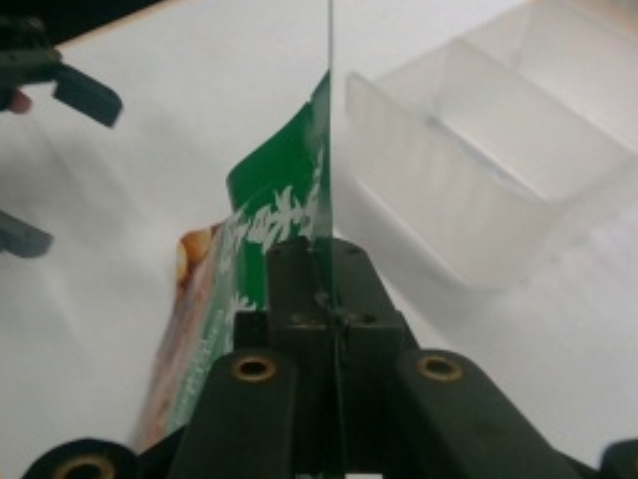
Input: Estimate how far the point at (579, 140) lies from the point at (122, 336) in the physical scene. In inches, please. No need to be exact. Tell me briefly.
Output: That's roughly 11 inches.
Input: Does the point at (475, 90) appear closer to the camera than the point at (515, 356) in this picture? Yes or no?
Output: No
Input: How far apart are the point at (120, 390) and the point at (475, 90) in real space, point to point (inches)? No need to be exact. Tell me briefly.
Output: It comes to 11 inches.
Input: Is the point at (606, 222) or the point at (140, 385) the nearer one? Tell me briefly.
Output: The point at (140, 385), it seems.
